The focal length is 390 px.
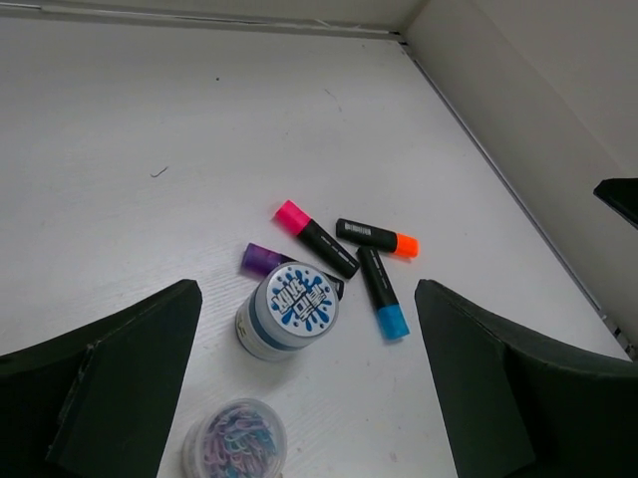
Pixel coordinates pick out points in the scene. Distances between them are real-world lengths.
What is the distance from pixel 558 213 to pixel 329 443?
594mm

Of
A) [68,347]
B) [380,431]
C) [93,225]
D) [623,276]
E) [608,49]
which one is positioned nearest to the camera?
[68,347]

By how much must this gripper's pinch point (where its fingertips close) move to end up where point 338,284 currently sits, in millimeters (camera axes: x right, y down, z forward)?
(23, 24, 245)

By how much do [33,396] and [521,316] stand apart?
56.9 cm

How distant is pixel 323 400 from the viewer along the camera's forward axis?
343mm

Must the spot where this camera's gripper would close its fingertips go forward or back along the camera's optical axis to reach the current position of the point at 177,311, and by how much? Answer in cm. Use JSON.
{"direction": "back", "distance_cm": 2.2}

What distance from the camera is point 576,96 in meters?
0.618

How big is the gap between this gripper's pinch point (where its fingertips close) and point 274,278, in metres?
0.150

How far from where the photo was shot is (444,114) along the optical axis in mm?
695

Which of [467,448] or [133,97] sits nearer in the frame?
[467,448]

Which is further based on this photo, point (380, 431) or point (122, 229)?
point (380, 431)

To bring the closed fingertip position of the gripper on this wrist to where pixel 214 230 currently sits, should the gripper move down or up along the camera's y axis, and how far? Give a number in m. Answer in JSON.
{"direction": "up", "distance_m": 0.030}

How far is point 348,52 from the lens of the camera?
0.640m

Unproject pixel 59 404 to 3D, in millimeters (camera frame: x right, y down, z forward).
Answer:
(-48, 29, 71)

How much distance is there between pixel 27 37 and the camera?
375 mm

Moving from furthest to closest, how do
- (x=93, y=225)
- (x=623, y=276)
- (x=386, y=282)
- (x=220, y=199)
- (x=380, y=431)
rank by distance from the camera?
(x=623, y=276) → (x=386, y=282) → (x=220, y=199) → (x=380, y=431) → (x=93, y=225)

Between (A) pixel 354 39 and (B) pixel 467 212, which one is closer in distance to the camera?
(B) pixel 467 212

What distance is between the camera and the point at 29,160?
321 millimetres

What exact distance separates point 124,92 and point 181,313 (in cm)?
35.7

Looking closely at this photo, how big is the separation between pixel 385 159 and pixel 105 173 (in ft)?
1.157

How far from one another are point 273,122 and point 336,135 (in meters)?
0.090

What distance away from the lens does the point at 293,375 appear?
341 millimetres

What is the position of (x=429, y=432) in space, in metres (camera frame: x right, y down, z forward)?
(0.104, 0.183, 0.376)

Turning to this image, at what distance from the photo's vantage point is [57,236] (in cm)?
30.4

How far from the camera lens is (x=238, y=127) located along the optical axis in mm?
447

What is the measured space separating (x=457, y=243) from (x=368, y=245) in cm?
15.9

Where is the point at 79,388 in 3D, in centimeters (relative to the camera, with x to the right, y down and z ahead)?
(-4.8, 2.8, 7.6)
